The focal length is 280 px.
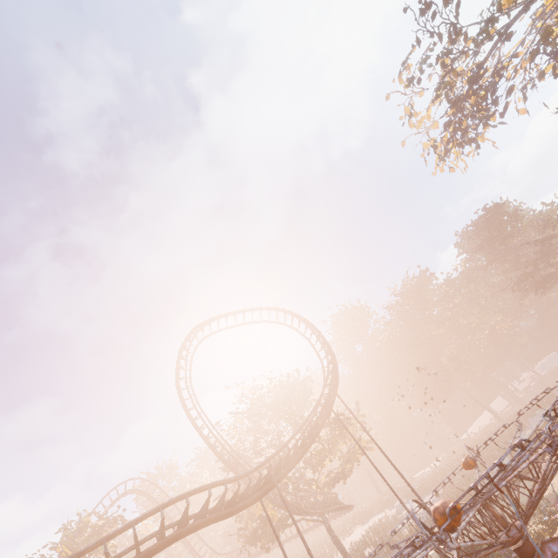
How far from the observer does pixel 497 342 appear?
7800 centimetres

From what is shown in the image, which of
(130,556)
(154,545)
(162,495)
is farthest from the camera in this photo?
(162,495)

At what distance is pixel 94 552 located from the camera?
935 inches

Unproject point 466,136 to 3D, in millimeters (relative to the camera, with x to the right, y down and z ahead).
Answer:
(17604, -13356, 26141)

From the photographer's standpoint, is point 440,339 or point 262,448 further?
point 440,339

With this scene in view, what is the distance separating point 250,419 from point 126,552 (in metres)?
16.2

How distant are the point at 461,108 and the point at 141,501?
87197mm

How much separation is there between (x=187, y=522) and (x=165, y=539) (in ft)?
6.86

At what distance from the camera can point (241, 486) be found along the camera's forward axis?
26.2 meters

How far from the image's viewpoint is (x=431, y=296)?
74.4 m

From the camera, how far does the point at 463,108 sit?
26203 mm

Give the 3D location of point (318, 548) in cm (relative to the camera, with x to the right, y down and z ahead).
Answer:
(698, 4751, 4912)

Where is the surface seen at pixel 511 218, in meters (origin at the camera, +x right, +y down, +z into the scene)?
(43.38, -11.31, 52.09)

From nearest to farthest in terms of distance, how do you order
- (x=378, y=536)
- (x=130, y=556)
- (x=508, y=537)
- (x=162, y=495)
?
(x=508, y=537) < (x=378, y=536) < (x=130, y=556) < (x=162, y=495)

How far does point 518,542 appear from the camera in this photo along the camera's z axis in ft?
24.2

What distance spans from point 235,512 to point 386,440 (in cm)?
5982

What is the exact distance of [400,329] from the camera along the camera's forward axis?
68.8 m

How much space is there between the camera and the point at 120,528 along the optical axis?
10641 millimetres

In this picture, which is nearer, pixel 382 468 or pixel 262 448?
pixel 262 448

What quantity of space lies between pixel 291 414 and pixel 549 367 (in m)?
90.5

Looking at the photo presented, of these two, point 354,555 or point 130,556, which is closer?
point 354,555

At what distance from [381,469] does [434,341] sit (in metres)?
39.8

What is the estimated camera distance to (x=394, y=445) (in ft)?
201
